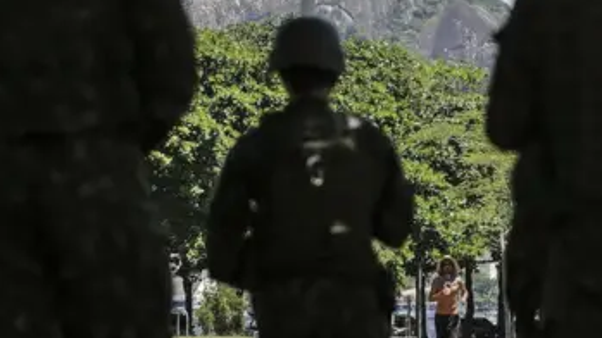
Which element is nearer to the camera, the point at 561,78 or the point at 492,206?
the point at 561,78

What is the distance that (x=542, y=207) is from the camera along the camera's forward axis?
5.29m

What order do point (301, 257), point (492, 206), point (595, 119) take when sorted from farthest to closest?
point (492, 206) > point (301, 257) > point (595, 119)

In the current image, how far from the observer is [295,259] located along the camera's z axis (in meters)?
7.34

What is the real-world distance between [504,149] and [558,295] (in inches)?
20.4

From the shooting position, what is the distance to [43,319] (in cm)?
522

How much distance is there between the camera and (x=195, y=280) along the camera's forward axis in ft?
251

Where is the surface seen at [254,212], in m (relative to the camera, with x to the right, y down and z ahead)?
(-0.17, 0.16, 7.58)

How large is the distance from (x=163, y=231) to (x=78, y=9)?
0.62m

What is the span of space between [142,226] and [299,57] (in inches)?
95.0

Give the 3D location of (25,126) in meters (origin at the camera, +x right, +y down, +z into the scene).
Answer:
(-0.70, -0.11, 5.19)

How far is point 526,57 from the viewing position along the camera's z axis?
534 cm

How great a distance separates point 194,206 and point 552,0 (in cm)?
5598

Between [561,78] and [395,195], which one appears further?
[395,195]

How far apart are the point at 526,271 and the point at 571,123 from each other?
472mm

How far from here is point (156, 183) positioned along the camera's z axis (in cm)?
5968

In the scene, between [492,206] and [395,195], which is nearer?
[395,195]

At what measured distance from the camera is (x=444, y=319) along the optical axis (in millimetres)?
26713

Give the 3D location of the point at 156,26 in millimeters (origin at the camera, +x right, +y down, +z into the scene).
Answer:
(-377, -370, 5317)

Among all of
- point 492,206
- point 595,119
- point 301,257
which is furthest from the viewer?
point 492,206

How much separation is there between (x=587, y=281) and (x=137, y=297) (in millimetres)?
1137

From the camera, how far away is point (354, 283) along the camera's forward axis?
7.35 m

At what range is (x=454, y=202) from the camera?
2753 inches
